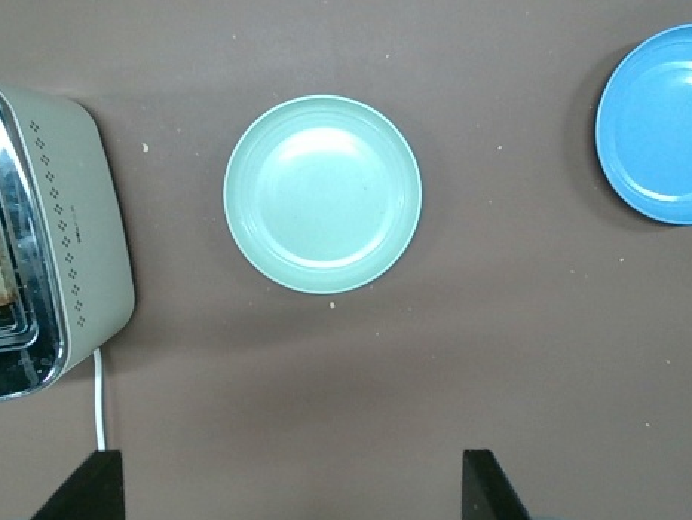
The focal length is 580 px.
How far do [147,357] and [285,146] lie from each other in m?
0.274

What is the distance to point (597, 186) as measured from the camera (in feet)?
1.999

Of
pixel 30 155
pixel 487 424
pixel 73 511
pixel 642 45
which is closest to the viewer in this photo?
pixel 73 511

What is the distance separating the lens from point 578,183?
0.608 metres

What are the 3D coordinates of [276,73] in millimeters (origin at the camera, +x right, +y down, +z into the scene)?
(-71, -190, 580)

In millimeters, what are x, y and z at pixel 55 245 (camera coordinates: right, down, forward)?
(-225, -11, 438)

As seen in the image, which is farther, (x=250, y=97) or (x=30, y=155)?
(x=250, y=97)

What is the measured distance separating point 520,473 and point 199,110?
533mm

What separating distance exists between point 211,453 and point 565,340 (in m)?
0.412

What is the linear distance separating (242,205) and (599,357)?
1.383ft

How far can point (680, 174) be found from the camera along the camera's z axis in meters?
0.602

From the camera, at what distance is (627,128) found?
59.4cm

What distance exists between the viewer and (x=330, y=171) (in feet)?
1.937

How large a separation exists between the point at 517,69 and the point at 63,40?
0.464 metres

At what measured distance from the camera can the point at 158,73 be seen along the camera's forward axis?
57.5 centimetres

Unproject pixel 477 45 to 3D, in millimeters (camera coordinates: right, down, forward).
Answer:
(134, -219, 583)

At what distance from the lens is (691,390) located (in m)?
0.653

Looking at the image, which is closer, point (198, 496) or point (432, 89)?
point (432, 89)

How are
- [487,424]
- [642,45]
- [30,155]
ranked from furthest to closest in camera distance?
[487,424], [642,45], [30,155]

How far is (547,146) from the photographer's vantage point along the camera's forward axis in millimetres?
601

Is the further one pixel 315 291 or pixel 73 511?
pixel 315 291

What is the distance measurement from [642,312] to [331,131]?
391mm

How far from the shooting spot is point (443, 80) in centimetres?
58.8
